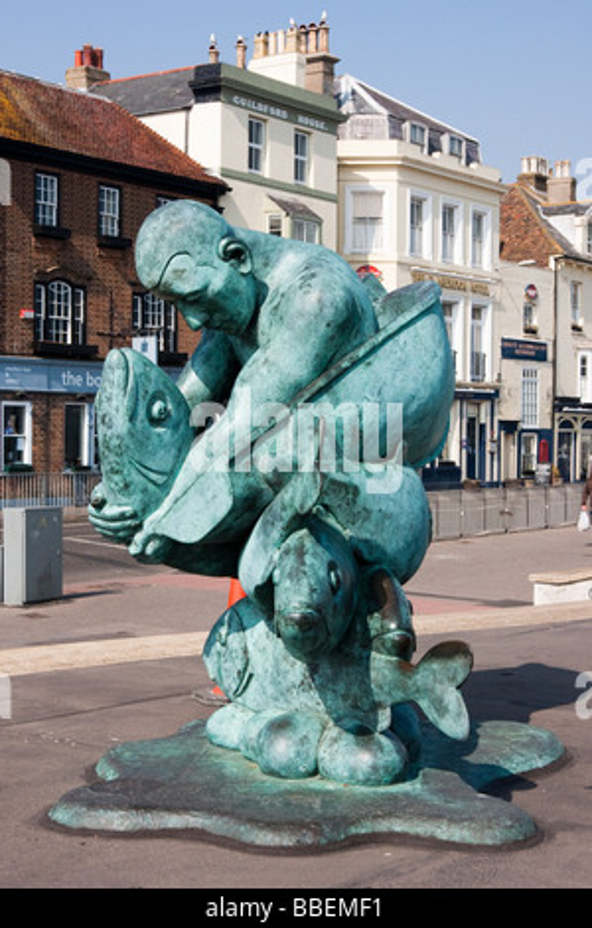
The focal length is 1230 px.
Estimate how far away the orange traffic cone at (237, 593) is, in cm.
752.5
